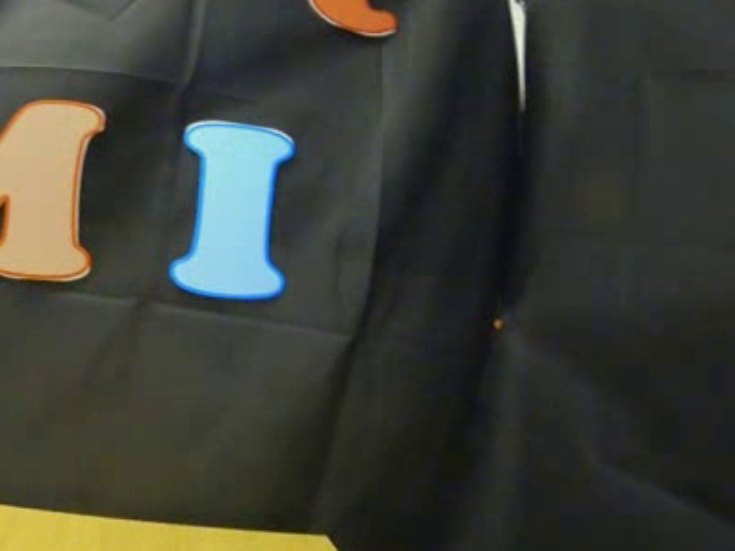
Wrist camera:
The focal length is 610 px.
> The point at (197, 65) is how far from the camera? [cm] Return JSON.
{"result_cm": 84.9}
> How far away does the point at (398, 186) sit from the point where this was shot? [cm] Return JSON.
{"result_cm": 93.9}
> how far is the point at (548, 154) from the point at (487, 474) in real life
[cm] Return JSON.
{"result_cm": 60.5}
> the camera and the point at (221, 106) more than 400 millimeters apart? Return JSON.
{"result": true}
